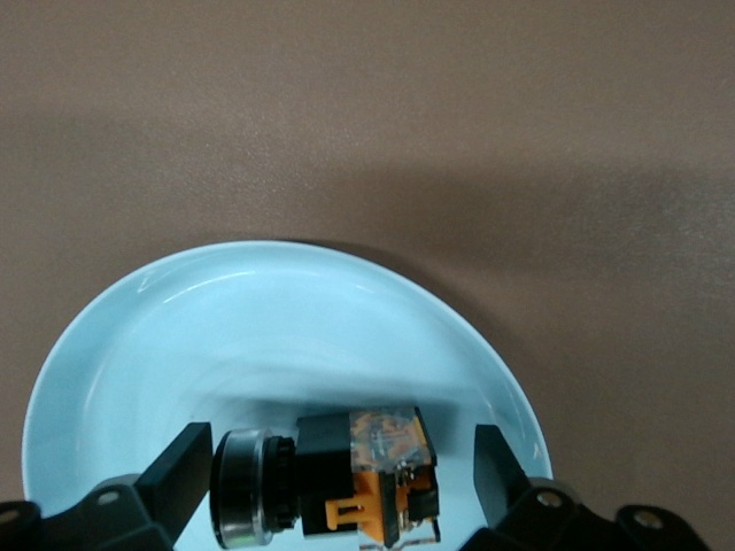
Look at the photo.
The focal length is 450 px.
| camera-to-pixel column 37, row 481 distance | 16.0 cm. |
| deeper of pixel column 431, row 276 and the switch located at column 368, row 476 | Pixel column 431, row 276. |
| pixel column 296, row 194 z-depth | 15.1 cm. |
| nearest pick (pixel column 115, row 464, pixel column 175, row 78) | Pixel column 175, row 78. |
| the switch located at column 368, row 476 ↔ pixel column 462, row 449 distance | 4.3 cm. |
| pixel column 462, row 449 camera range | 15.6 cm. |
| pixel column 115, row 464 / pixel column 504, row 57 distance | 20.0 cm. |
